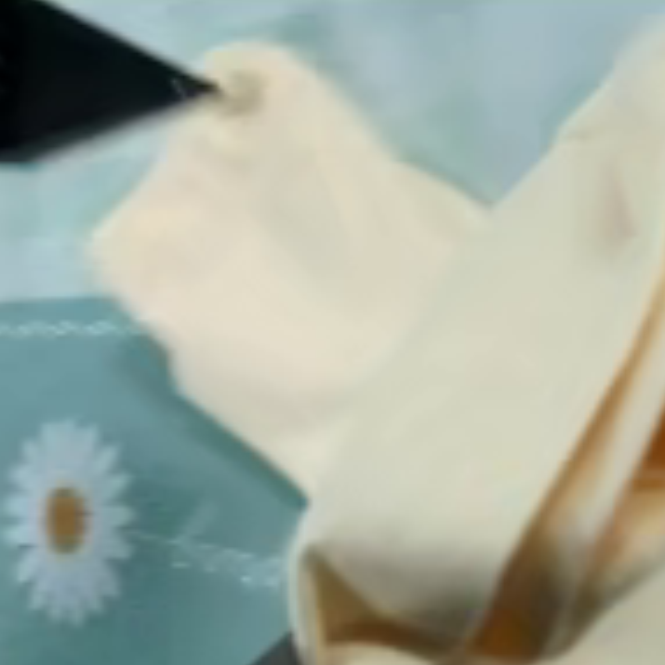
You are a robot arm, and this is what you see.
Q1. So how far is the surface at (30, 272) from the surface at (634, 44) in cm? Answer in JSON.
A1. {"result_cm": 39.0}

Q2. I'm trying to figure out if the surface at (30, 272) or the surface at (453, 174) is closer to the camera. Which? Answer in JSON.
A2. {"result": "surface at (453, 174)"}

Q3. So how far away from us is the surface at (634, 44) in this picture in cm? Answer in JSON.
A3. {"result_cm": 42.2}

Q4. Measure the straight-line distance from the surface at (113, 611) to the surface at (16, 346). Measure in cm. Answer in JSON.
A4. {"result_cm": 18.3}

